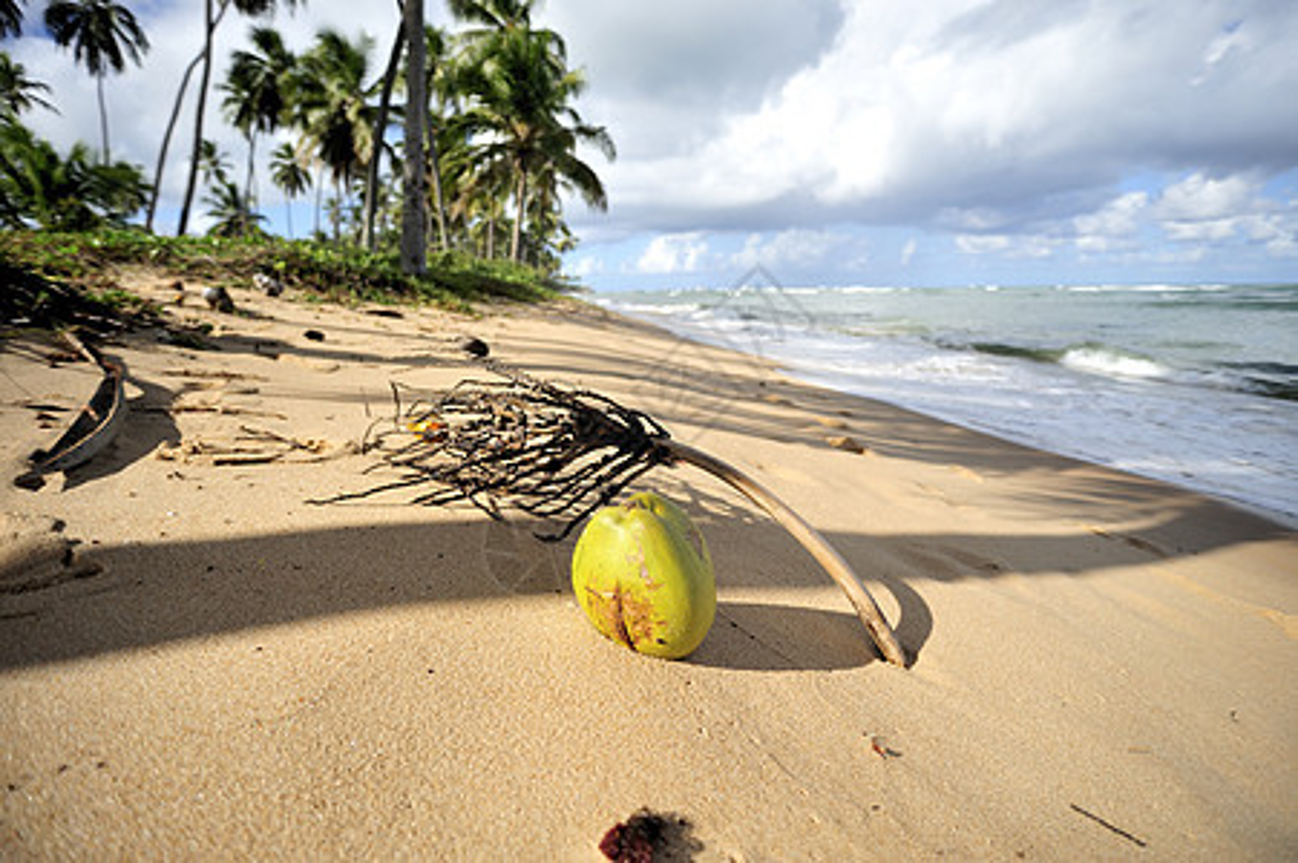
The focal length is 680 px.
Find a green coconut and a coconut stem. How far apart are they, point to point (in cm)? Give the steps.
Green coconut: at (646, 576), depth ≈ 91.5 cm
Coconut stem: at (804, 539), depth ≈ 101.9 cm
Offset in the image plane ≈ 24.0 cm
Depth offset = 101.9 − 91.5 = 10.4 cm
Straight-line distance = √(offset in the image plane² + depth offset²) = √(24.0² + 10.4²) = 26.2 cm
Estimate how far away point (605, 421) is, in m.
1.018
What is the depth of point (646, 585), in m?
0.917
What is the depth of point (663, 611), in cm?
92.9
